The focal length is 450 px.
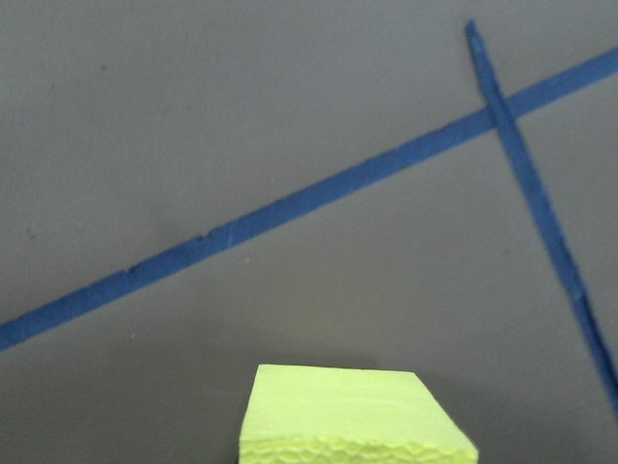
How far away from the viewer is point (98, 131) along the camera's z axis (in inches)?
7.25

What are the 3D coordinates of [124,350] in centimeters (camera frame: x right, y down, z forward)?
(-7.6, 4.7, 18.4)

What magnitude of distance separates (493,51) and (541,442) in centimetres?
16.9

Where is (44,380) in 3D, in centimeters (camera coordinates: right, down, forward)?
(-10.8, 5.9, 18.3)

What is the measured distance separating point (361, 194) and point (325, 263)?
33mm

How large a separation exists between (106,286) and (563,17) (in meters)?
0.227

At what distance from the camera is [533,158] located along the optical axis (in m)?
0.194

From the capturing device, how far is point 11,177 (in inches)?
7.16

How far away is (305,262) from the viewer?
7.38 inches

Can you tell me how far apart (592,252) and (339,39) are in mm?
143

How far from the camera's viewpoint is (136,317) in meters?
0.185

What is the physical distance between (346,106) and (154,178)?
85 mm

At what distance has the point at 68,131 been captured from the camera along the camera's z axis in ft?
0.602

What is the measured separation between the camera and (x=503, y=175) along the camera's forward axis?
0.633 feet

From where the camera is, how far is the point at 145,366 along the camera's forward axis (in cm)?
18.5

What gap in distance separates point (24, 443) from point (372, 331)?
0.150 metres

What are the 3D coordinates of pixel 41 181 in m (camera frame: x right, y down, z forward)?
(-0.109, -0.022, 0.183)

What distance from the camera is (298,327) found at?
0.187 meters
